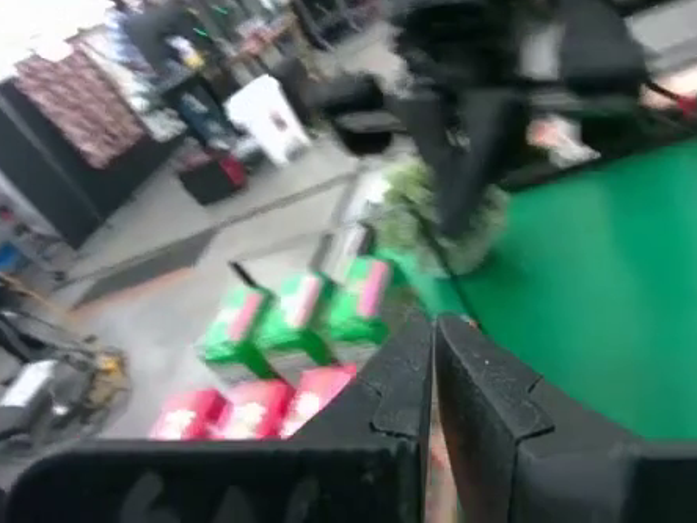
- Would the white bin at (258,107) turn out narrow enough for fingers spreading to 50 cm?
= yes
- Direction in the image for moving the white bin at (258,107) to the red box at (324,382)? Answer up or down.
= down
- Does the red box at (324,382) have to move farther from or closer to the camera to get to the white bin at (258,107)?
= farther
